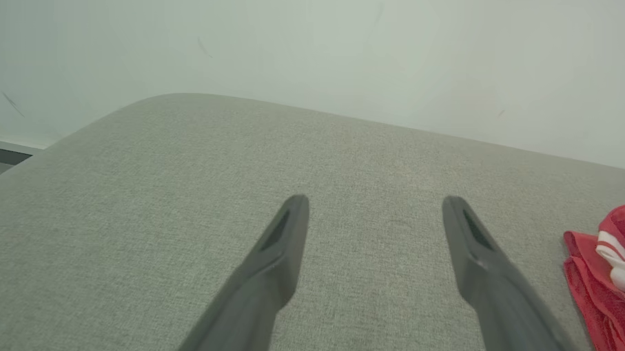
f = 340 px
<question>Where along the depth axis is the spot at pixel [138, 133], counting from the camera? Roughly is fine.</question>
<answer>15 in</answer>
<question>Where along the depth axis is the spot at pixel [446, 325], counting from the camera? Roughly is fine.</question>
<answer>8 in</answer>
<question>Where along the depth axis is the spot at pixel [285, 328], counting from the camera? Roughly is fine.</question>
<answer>8 in</answer>
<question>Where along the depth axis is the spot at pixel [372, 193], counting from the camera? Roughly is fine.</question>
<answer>12 in</answer>
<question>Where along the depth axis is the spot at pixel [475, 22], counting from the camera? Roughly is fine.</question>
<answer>21 in</answer>
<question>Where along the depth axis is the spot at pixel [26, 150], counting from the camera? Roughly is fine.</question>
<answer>34 in</answer>
